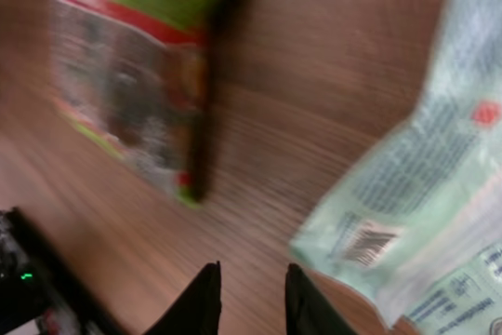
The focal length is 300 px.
(1) How far is it, along the gripper's heading, from the fingertips to the packet @ (442, 191)? Reply in plain English.
Solution: Along where the gripper points, the separation between its tips and the packet @ (442, 191) is 0.020 m.
(2) How far should you strafe to line up with the packet @ (442, 191)? Reply in plain English.
Solution: Measured left/right from the fingertips, the packet @ (442, 191) sits 0.066 m right.
(3) Measure how far the packet @ (442, 191) sits above or below the gripper's centerline in the wrist view. Reply in plain English.
Solution: In the wrist camera image, the vertical offset of the packet @ (442, 191) from the gripper's pointing line is 0.020 m up.
